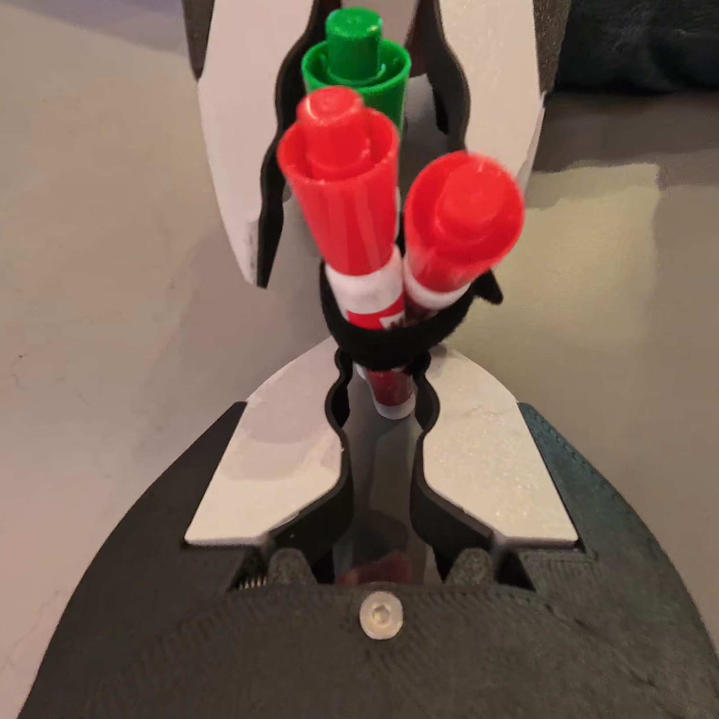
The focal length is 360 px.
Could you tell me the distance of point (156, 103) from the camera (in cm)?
22.3

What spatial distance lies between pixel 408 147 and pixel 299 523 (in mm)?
219

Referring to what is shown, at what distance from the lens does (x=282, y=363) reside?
0.549 ft

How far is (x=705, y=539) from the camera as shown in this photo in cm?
14.0

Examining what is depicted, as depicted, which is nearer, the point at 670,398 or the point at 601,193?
the point at 670,398

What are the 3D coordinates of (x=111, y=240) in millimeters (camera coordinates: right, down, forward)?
(-123, -59, 189)

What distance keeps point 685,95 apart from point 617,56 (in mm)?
87

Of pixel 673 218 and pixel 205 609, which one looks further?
pixel 673 218

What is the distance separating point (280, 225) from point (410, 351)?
0.06 metres

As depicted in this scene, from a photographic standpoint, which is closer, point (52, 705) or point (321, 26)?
point (52, 705)

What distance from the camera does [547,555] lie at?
0.06 metres

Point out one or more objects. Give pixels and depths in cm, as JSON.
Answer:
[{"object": "red marker", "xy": [340, 200], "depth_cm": 5.4}, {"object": "green marker", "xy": [357, 67], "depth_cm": 6.3}, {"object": "bench", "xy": [75, 218], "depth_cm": 19.4}, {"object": "black strap", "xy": [389, 338], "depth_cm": 8.9}]

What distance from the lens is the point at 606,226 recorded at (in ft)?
0.64

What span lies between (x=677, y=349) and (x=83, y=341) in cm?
28.6

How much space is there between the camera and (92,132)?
214mm

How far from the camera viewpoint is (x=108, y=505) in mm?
146

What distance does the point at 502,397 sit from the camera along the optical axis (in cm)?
9.2

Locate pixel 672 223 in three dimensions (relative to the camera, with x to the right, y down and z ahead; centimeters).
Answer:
(18.4, -7.9, 19.7)
